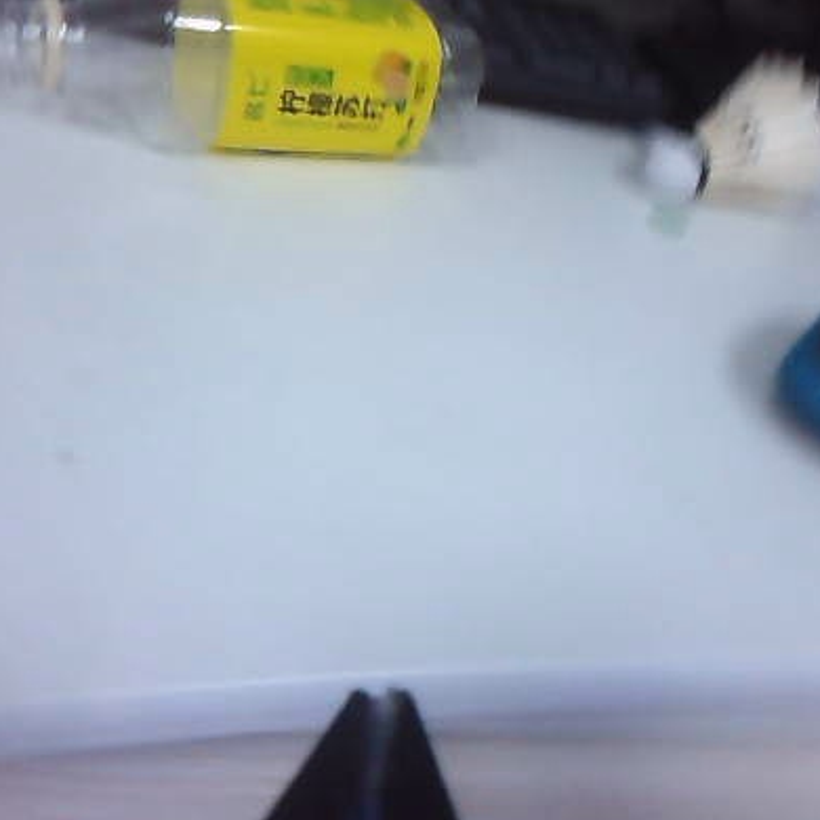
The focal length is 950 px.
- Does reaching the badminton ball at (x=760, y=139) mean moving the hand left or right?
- The badminton ball at (x=760, y=139)? right.
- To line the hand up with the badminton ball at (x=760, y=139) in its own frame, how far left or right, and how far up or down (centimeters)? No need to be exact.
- Move the gripper 14 centimeters right and 6 centimeters down.
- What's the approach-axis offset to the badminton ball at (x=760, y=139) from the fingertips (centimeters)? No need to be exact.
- Close to 37 centimeters.
